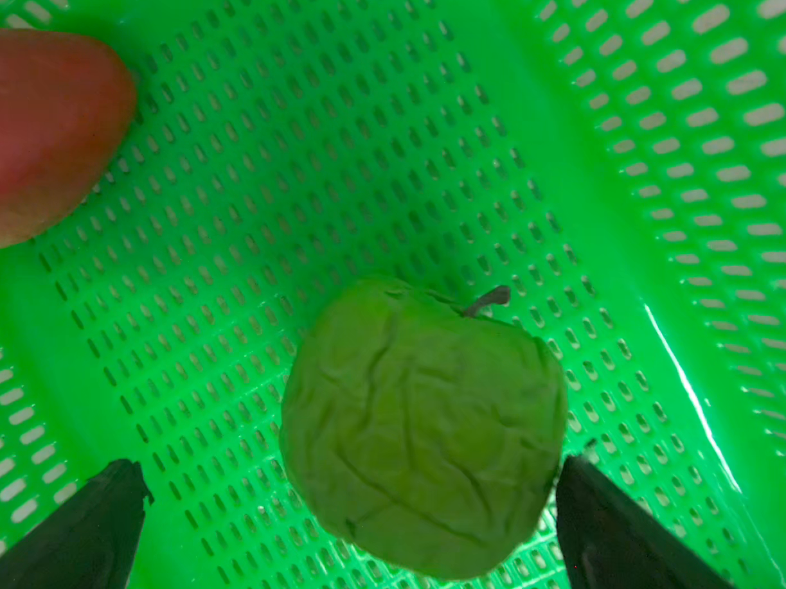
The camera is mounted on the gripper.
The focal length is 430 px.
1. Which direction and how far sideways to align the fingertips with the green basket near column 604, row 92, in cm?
Right by 7.7 cm
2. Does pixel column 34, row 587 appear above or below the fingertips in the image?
Below
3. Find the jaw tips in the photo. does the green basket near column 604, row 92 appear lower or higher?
Higher
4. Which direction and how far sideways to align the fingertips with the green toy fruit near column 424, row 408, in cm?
Right by 1.7 cm
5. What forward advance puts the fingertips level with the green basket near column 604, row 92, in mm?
66 mm
